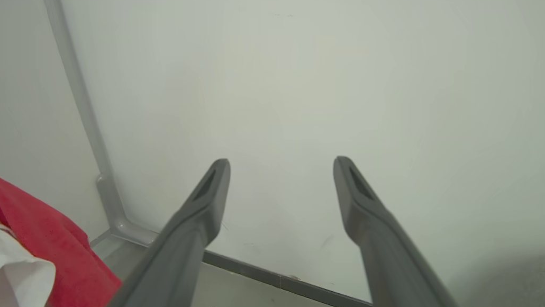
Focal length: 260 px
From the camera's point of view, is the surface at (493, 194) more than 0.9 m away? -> no
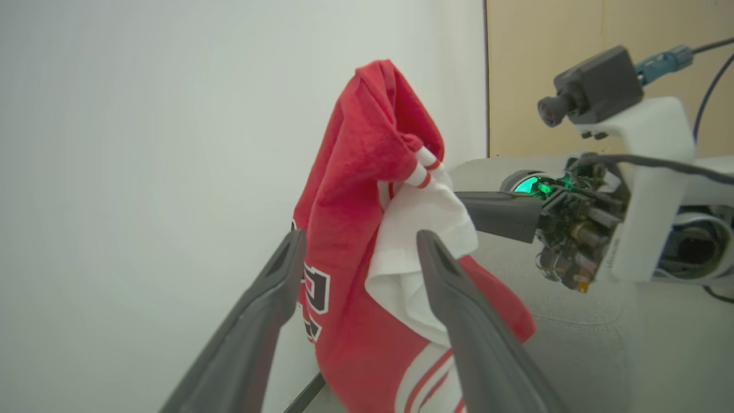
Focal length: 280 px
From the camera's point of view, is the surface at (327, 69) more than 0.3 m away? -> yes
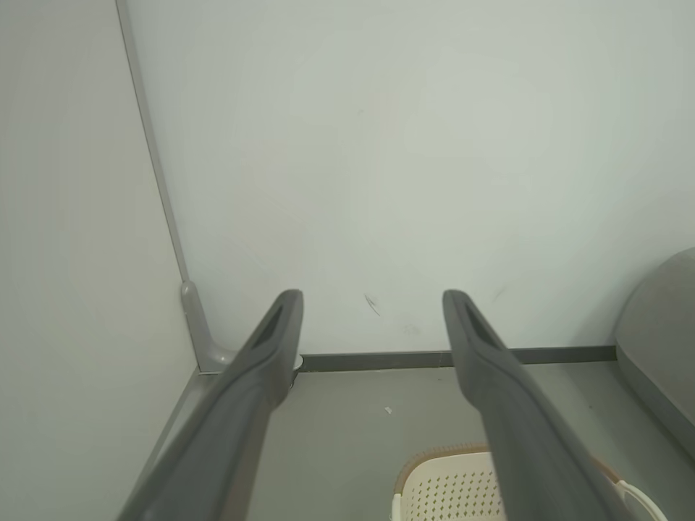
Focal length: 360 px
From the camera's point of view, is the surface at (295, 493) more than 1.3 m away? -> no
